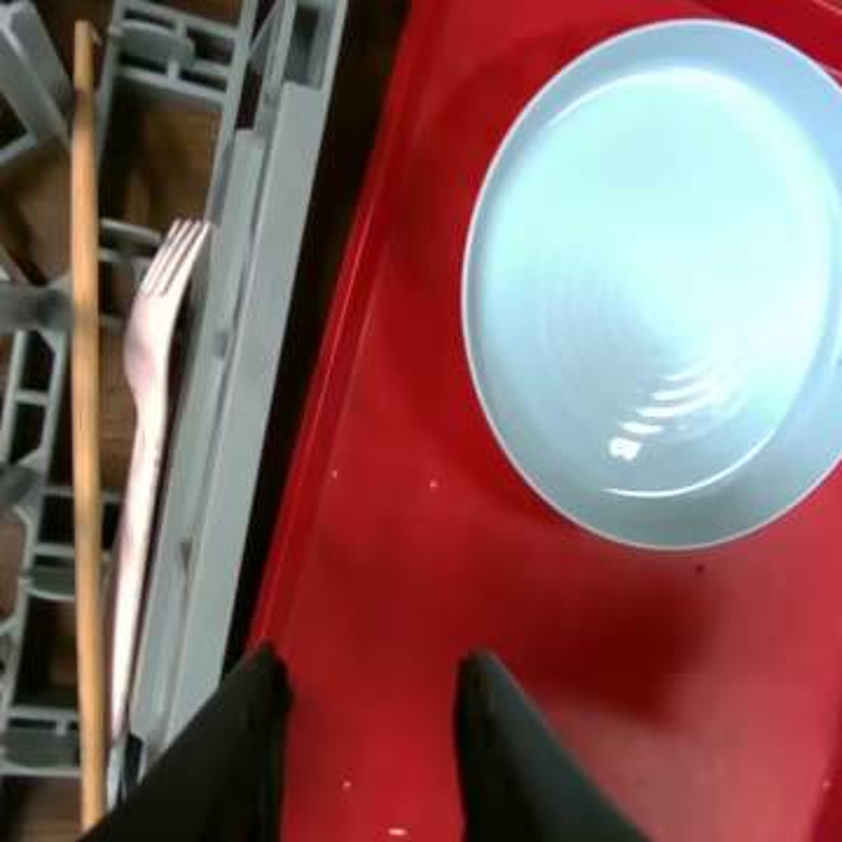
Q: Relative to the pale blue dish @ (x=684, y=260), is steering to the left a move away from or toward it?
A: away from
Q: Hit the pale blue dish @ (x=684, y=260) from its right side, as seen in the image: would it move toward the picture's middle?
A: yes
